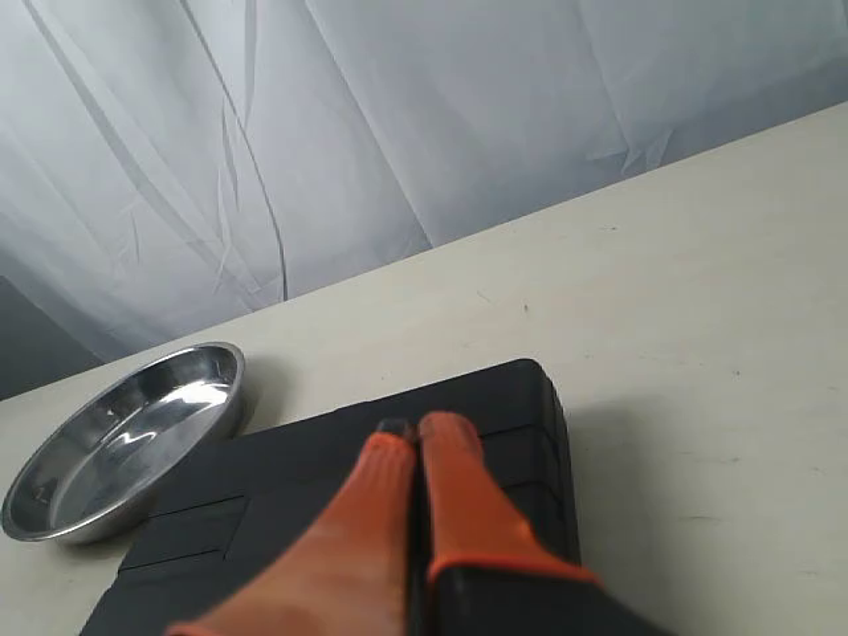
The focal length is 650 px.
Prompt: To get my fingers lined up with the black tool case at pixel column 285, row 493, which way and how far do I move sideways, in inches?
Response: left 3.0 inches

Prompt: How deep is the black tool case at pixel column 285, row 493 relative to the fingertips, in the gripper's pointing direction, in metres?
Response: 0.219 metres

